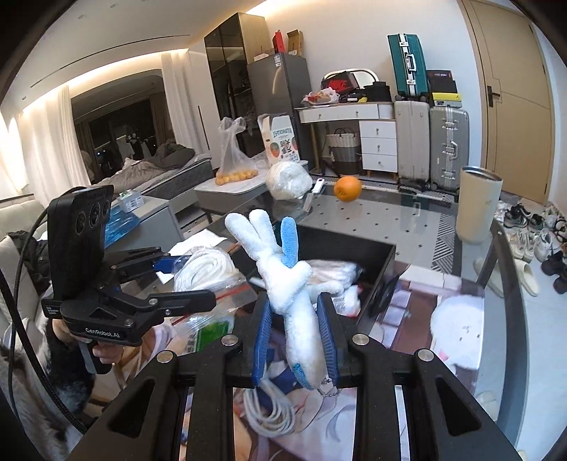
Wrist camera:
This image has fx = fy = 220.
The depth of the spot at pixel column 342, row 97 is one hundred seventy-two centimetres.
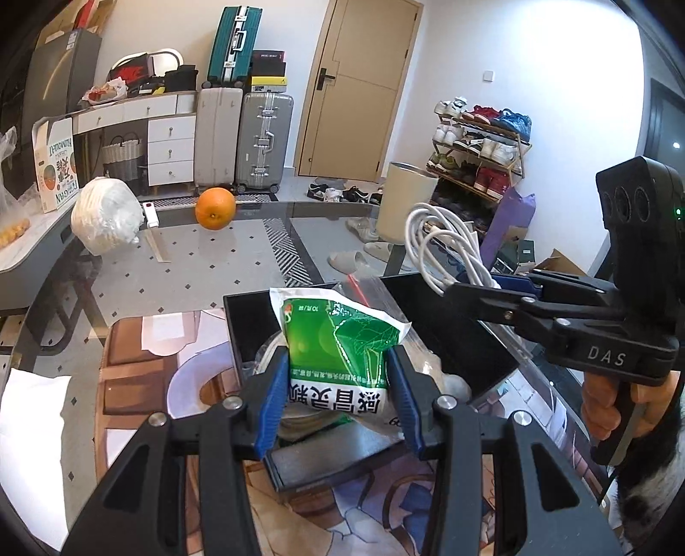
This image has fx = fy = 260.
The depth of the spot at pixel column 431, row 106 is one hundred eighty-three centimetres.
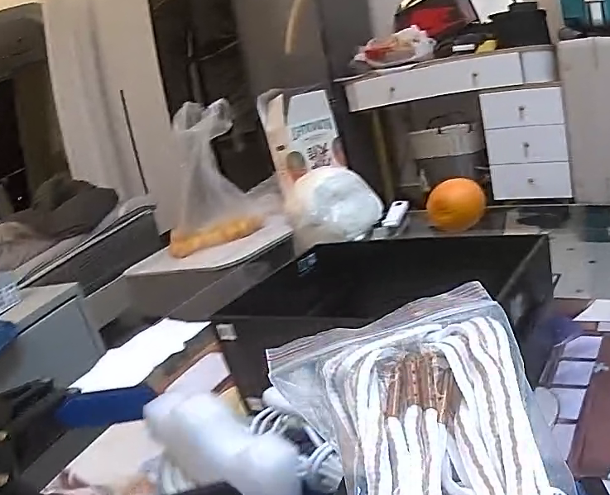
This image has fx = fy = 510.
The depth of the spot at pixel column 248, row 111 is two hundred eighty-five centimetres.
